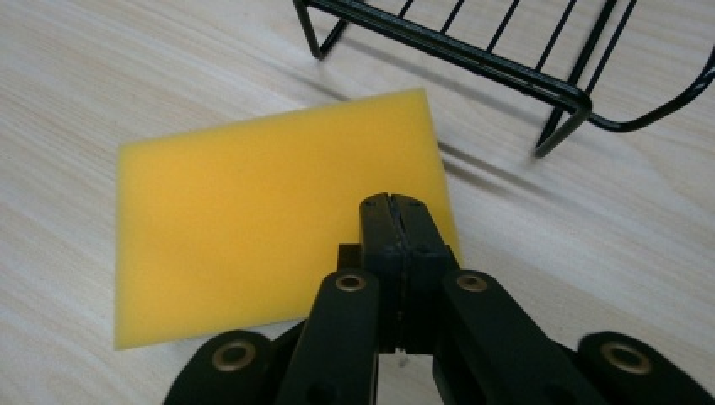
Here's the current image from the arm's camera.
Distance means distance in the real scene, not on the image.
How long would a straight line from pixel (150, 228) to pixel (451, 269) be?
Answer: They're about 10 centimetres apart.
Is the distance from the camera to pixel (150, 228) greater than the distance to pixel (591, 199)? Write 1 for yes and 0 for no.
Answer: 0
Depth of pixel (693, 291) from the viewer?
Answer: It's 13 centimetres away.
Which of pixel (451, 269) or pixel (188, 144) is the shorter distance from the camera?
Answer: Pixel (451, 269) is closer to the camera.
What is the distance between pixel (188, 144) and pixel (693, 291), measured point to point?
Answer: The distance is about 19 centimetres.
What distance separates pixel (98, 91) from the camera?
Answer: Looks like 18 centimetres.
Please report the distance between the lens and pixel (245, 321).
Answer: 10 centimetres.
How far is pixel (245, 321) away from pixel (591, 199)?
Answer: About 14 centimetres, straight-line.
